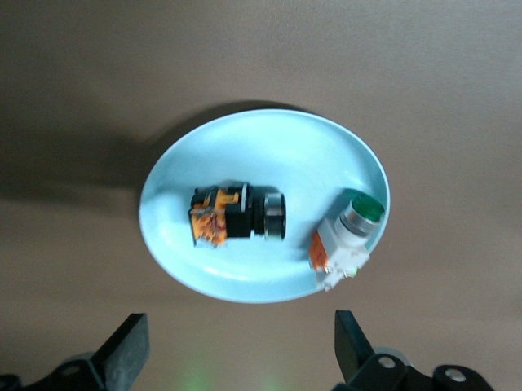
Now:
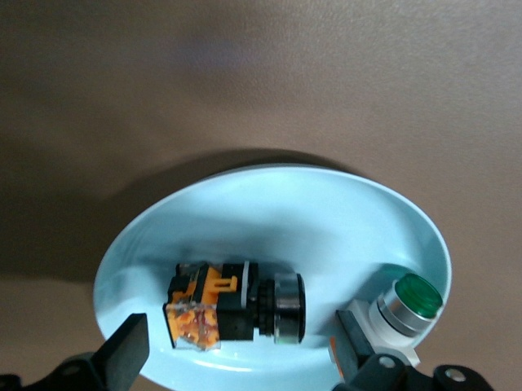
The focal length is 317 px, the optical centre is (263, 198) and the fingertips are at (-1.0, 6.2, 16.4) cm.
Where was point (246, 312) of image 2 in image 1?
[245, 215]
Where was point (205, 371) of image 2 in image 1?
[214, 277]
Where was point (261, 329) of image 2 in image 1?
[255, 230]
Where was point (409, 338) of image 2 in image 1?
[361, 238]
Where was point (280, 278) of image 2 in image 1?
[269, 196]
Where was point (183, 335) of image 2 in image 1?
[201, 235]
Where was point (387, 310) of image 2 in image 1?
[346, 220]
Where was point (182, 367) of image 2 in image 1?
[199, 272]
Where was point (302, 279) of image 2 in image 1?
[284, 196]
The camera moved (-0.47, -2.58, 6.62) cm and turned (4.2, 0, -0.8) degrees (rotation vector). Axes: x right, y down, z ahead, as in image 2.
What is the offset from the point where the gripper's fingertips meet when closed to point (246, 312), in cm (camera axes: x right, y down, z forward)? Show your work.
Match in image 1: (245, 215)
Lens distortion: small
Without the rotation = (245, 215) rotated by (-4.2, 0, 0.8) degrees = (244, 238)
Parallax in y = 238 - 312 = -74 px
Pixels from centre = 238 - 198 = 40 px
Depth = (focal length * move down - pixels from centre * move ahead) / parallax = (317 * (-2.58) - 40 * 6.62) / (-74) = (-817.86 - 264.8) / (-74) = -1082.66 / (-74) = 14.6 cm
Right of the camera = (x - centre x) * depth / focal length = (246 - 263) * 14.6 / 317 = -0.8 cm
Down from the camera = (y - centre y) * depth / focal length = (312 - 198) * 14.6 / 317 = 5.3 cm
From the fingertips = (right, down, depth) - fingertips = (-0.8, 5.3, 14.6) - (-1.0, 6.2, 16.4) = (0.2, -0.9, -1.8) cm
Between the fingers? maybe
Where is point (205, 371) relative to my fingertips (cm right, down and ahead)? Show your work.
Match in image 1: (214, 277)
Lens distortion: small
Without the rotation = (214, 277) rotated by (-4.2, 0, 0.8) degrees = (212, 301)
Parallax in y = 301 - 371 = -70 px
Pixels from centre = 301 - 198 = 103 px
Depth = (focal length * move down - pixels from centre * move ahead) / parallax = (317 * (-2.58) - 103 * 6.62) / (-70) = (-817.86 - 681.86) / (-70) = -1499.72 / (-70) = 21.4 cm
Right of the camera = (x - centre x) * depth / focal length = (205 - 263) * 21.4 / 317 = -3.9 cm
Down from the camera = (y - centre y) * depth / focal length = (371 - 198) * 21.4 / 317 = 11.7 cm
From the fingertips = (right, down, depth) - fingertips = (-3.9, 11.7, 21.4) - (-1.0, 6.2, 16.4) = (-2.9, 5.5, 5.0) cm
Between the fingers? no
